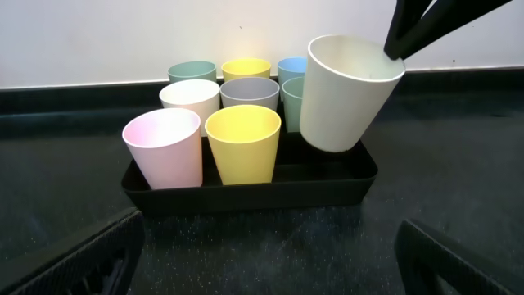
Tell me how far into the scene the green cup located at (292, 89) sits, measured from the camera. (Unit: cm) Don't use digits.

thirty-eight centimetres

